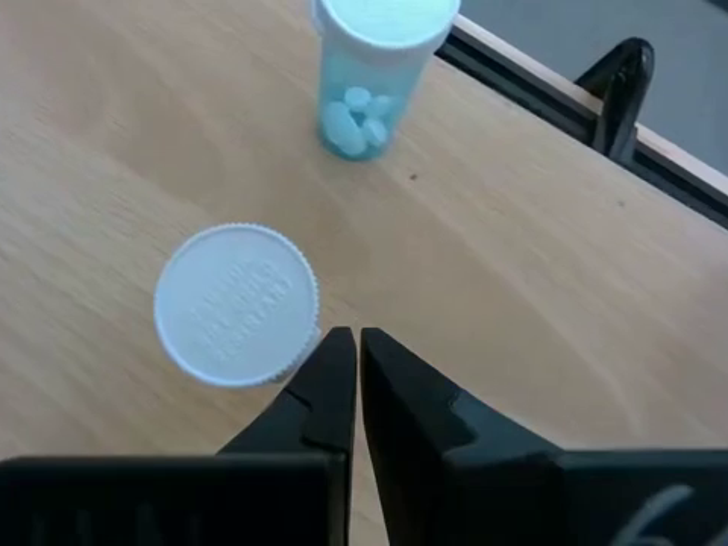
So is the spot at pixel (669,216) further from the camera than 30 cm, would you say? Answer in JSON.
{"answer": false}

Guess how far the spot at pixel (530,155) is from the lens. [cm] A rough figure will do. Answer in JSON.
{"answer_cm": 15}

I'd like to know which is nearer the camera: the spot at pixel (99,246) or the spot at pixel (702,29). Answer in JSON.
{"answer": "spot at pixel (99,246)"}

Can you tell if the spot at pixel (587,125) is closer to the camera than the spot at pixel (396,47)? Answer in JSON.
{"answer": false}

What's the z-distance of the spot at pixel (411,293) from the camera, in cm? A rough figure will do. Answer in JSON.
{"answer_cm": 14}

